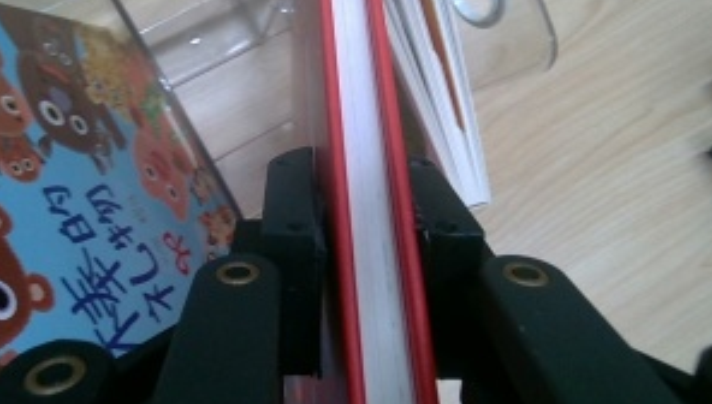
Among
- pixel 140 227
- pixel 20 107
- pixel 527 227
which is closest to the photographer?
pixel 20 107

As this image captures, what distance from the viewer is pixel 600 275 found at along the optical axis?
16.53 inches

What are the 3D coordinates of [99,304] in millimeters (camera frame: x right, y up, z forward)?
(-90, -36, 176)

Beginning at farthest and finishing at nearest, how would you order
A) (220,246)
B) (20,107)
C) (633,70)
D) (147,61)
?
(633,70) → (220,246) → (147,61) → (20,107)

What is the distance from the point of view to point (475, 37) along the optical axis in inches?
10.98

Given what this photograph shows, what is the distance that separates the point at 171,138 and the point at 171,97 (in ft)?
0.34

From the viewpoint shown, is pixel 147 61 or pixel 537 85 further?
pixel 537 85

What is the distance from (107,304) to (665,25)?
0.46 m

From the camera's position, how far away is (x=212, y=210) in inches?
12.32

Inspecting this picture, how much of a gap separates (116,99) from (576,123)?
12.99 inches

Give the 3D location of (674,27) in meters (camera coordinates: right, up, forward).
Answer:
(0.253, 0.140, 0.443)

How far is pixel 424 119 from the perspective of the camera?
235 millimetres

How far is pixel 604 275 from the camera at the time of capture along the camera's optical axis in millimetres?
421

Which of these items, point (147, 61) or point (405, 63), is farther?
point (405, 63)

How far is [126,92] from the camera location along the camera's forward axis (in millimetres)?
275

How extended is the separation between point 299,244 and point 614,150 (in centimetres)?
40.5

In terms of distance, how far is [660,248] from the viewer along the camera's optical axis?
43.6 cm

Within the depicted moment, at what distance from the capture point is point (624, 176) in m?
0.43

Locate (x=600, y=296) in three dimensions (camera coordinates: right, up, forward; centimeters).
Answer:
(18.3, -7.2, 42.0)

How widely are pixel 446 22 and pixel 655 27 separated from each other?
0.29 meters

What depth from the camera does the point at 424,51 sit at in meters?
0.23

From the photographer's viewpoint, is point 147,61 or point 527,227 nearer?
point 147,61

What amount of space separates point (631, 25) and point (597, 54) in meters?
0.04
